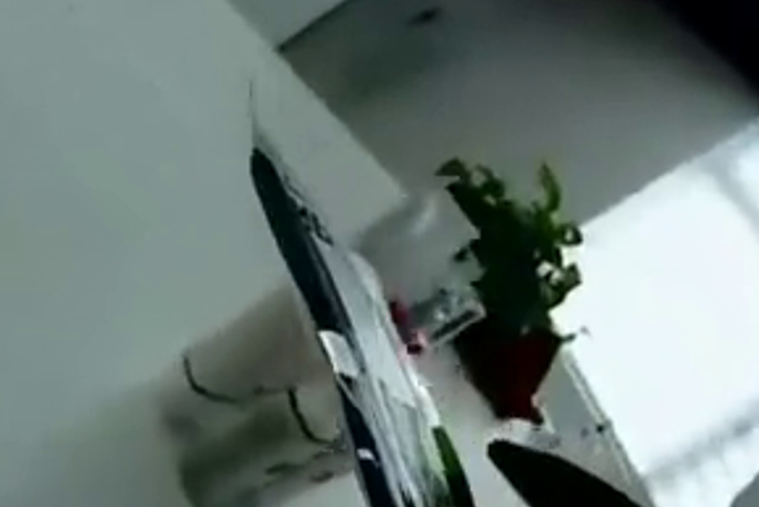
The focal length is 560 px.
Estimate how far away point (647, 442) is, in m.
2.283
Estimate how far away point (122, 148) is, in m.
0.361
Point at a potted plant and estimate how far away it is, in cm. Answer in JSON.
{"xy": [526, 237], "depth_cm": 101.1}
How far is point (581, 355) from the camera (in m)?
2.481
